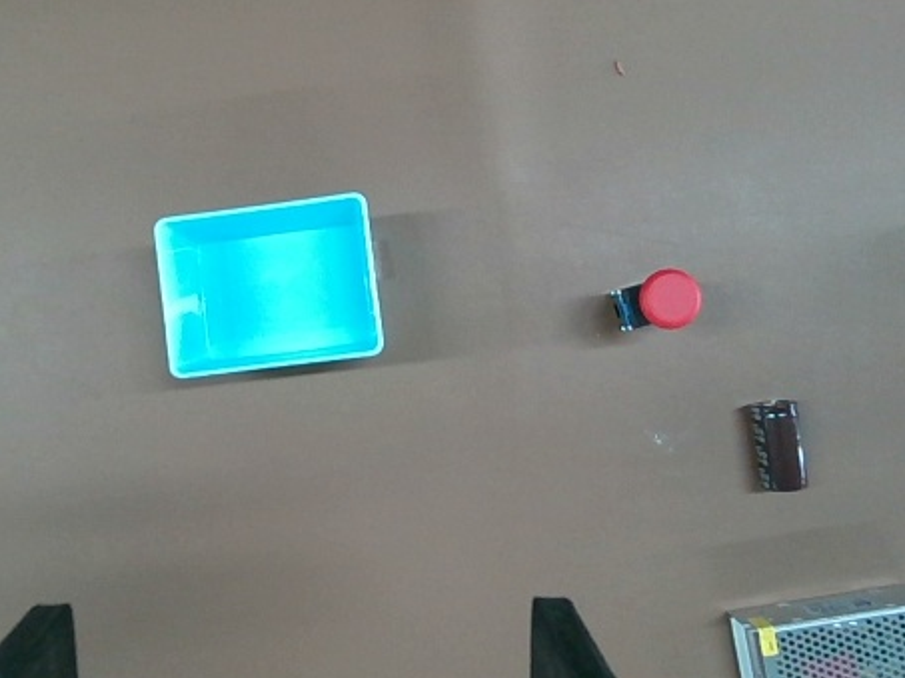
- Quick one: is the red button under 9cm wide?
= yes
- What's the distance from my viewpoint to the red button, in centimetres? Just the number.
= 48.6
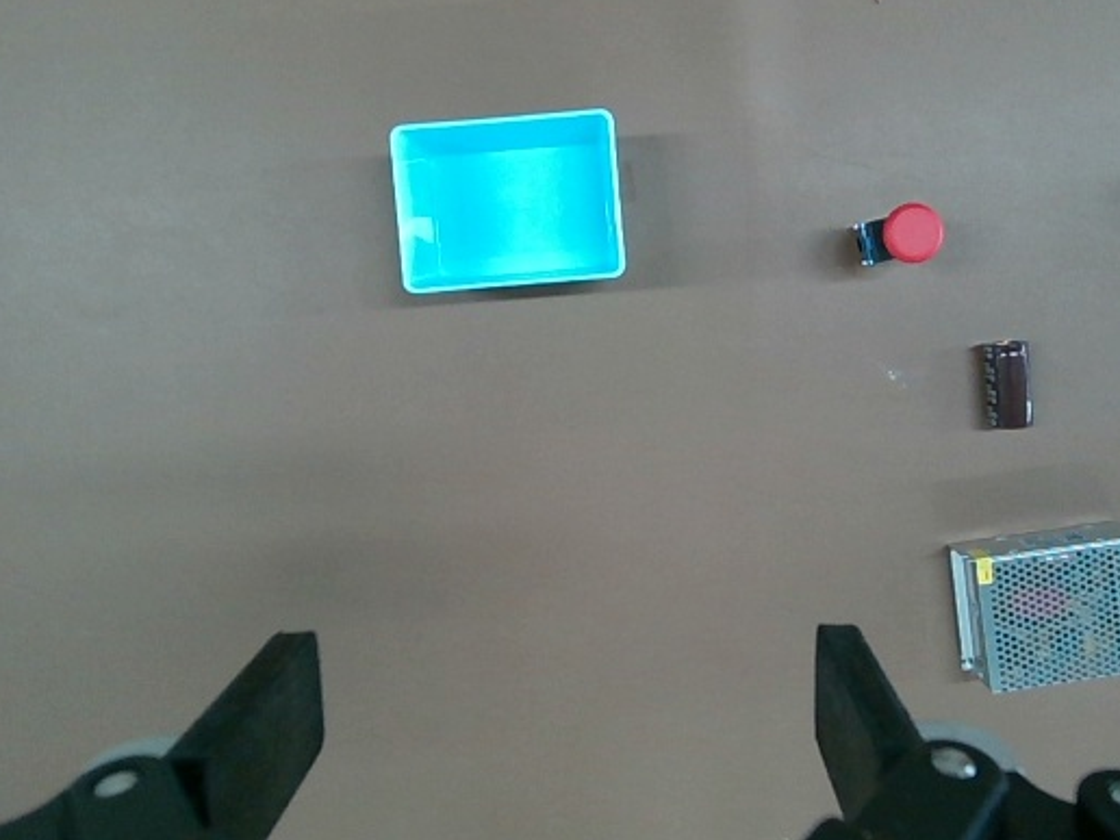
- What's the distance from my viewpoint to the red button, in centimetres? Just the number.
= 53.0
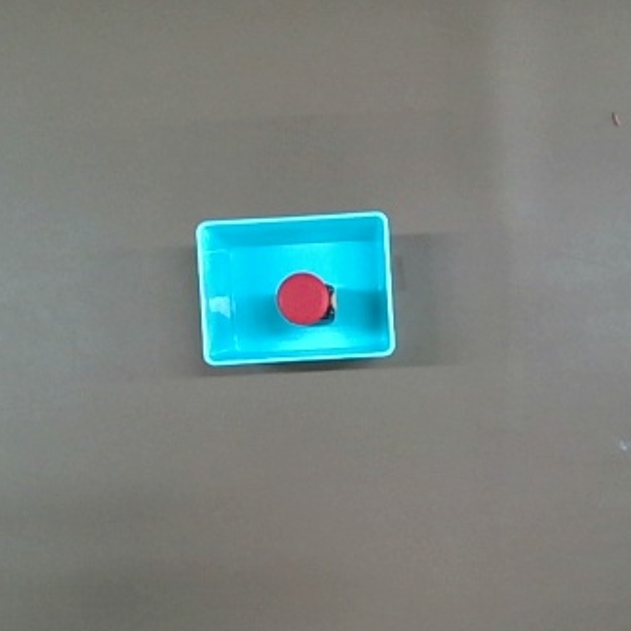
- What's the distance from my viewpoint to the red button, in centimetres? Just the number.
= 54.2
